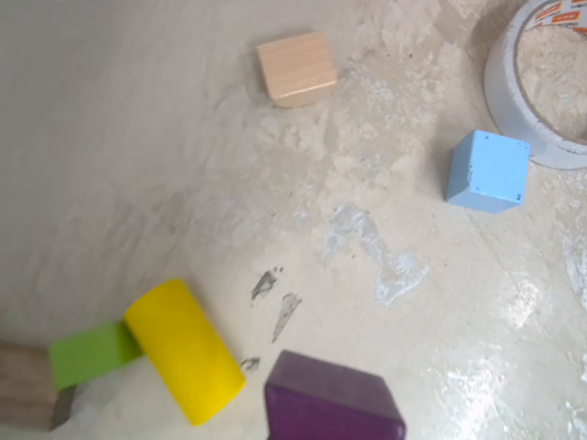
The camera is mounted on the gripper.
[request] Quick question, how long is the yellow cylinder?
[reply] 57 mm.
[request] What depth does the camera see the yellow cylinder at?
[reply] 173 mm.
